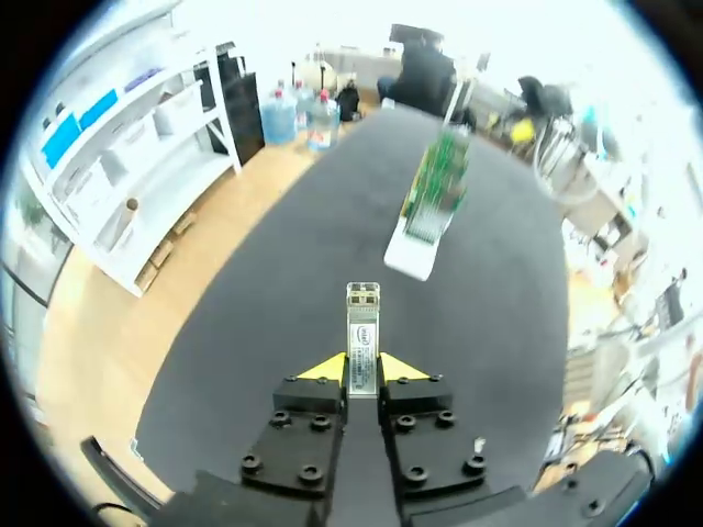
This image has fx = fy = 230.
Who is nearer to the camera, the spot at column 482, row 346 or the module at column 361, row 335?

module at column 361, row 335

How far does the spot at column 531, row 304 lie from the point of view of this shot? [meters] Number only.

0.369

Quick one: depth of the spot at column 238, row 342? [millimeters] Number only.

278

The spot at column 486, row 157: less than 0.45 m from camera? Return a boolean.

False

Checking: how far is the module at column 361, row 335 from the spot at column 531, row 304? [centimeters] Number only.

43.1

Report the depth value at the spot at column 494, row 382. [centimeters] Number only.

29.2

